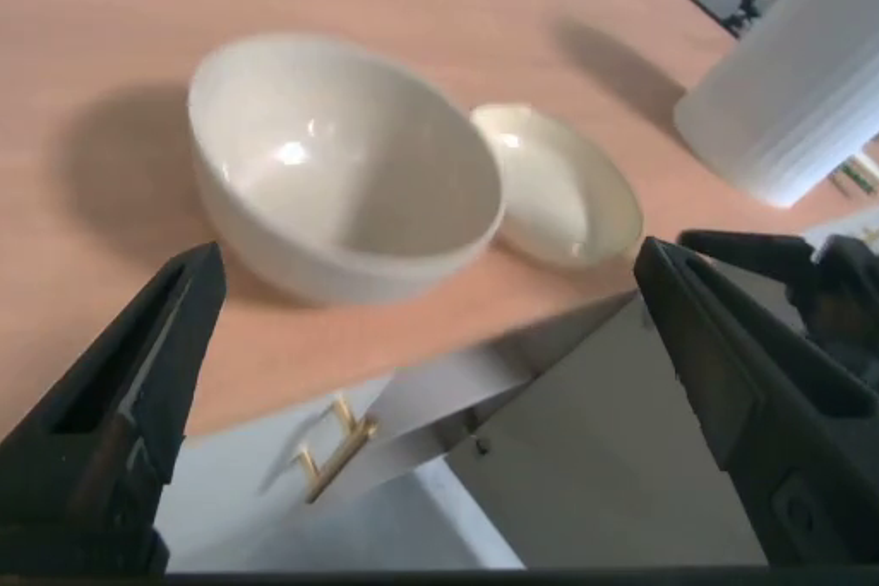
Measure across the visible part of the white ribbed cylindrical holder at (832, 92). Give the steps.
Physical span ≈ 14.0 cm
Edges: (768, 14), (870, 138)
Span in pixels = sqrt((870 - 768)^2 + (138 - 14)^2) = 161 px
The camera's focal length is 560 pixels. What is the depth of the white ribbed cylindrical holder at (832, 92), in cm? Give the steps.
Depth = focal length * physical span / span in pixels = 560 * 14.0 / 161 = 48.7 cm
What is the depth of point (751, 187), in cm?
53.0
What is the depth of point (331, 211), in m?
0.290
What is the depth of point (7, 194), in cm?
22.4
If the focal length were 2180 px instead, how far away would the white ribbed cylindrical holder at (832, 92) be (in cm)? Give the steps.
Depth = focal length * physical span / span in pixels = 2180 * 14.0 / 161 = 189.6 cm
